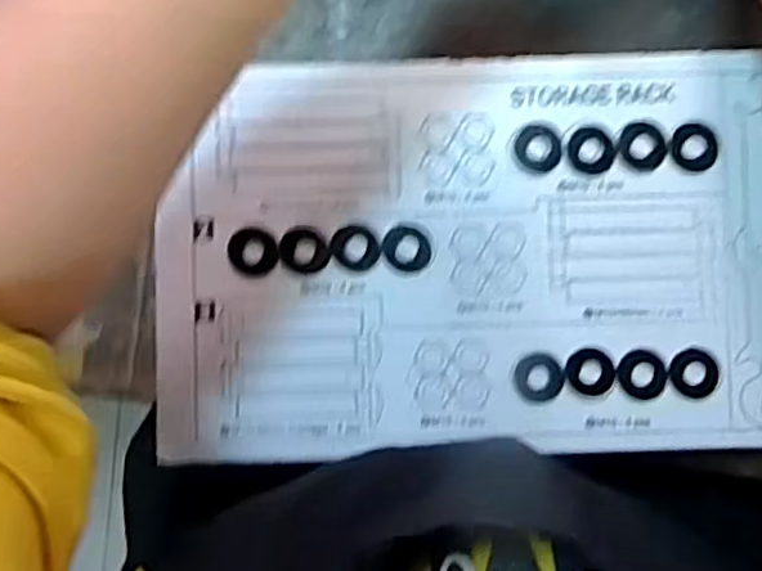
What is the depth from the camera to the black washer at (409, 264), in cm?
36.4
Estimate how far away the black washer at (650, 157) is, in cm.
36.2
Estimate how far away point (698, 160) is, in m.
0.360
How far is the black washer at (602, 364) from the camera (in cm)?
36.2
